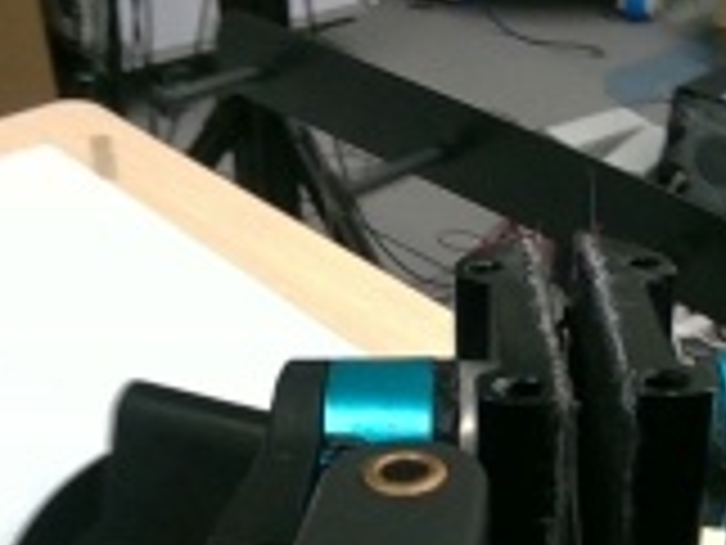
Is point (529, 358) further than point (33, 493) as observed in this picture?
No

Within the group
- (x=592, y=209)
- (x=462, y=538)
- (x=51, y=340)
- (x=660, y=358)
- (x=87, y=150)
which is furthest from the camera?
(x=87, y=150)

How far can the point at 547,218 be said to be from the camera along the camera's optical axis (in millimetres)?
236

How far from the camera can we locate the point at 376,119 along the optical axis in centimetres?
26.6

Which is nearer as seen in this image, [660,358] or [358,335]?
[660,358]

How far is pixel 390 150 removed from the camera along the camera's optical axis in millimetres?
264

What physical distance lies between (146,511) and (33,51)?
1.818 m

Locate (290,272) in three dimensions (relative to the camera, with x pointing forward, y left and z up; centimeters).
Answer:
(55.7, 3.8, -0.1)

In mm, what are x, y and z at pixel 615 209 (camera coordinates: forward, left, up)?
(223, -58, 14)

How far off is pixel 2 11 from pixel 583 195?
1.881m

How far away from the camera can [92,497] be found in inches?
14.80

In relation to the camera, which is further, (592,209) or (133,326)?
(133,326)

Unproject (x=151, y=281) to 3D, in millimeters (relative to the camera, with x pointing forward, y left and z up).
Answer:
(530, 109, -6)

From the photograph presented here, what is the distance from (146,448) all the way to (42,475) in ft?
0.381

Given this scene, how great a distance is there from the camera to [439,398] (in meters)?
0.093

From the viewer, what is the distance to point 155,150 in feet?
2.263

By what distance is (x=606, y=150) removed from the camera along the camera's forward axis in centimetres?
175.6

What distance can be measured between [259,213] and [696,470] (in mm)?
541

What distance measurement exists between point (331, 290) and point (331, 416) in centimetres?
44.9

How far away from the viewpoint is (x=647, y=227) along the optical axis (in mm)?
218

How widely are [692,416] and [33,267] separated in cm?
50.1

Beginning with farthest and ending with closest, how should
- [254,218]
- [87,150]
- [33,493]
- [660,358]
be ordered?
[87,150], [254,218], [33,493], [660,358]

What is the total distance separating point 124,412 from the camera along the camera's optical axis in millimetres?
321
